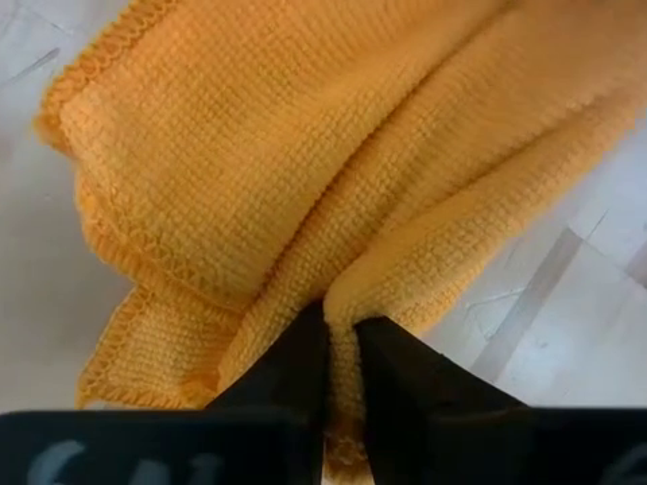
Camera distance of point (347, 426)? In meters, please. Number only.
0.089
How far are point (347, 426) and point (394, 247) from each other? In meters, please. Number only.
0.038
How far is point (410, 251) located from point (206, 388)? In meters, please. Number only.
0.055
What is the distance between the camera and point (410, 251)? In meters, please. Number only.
0.093
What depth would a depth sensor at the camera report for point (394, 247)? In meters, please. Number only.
0.094
